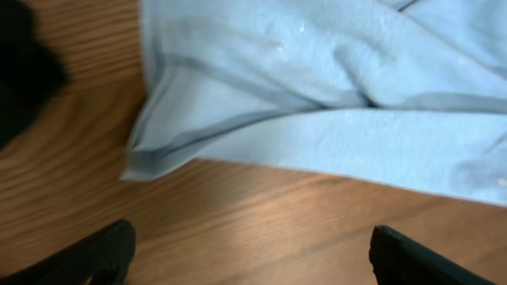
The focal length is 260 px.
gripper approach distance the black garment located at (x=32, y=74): 0.085 m
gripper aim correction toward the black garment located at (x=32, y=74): 0.133 m left / 0.042 m up
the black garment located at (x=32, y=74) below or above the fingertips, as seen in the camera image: above
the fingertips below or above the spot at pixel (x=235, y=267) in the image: above
